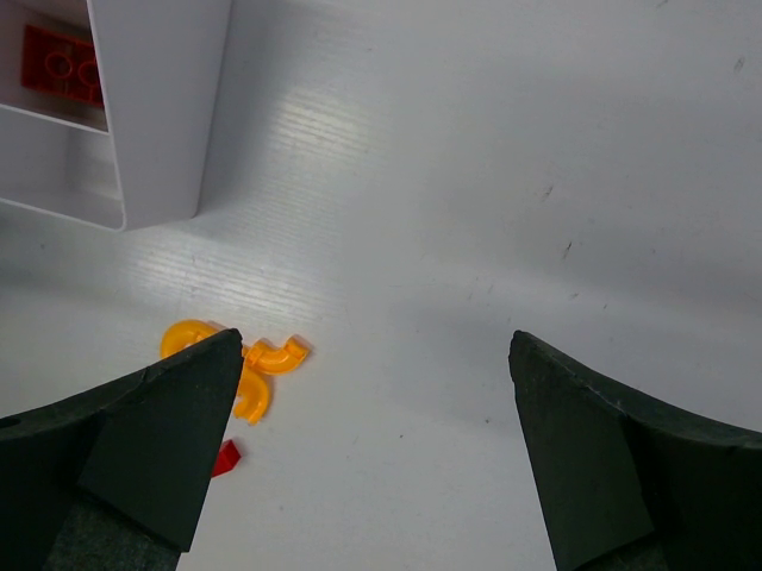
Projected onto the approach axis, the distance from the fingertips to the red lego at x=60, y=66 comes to 17 cm.
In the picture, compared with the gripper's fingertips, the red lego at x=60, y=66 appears higher.
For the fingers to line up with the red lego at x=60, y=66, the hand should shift 18 cm to the left.
